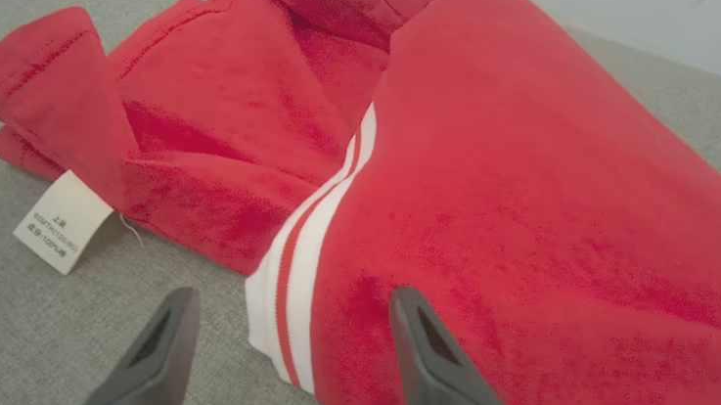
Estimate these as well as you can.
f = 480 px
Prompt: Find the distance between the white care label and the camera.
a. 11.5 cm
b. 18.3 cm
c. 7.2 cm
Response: b

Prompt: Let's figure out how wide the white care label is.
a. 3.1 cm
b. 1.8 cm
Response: a

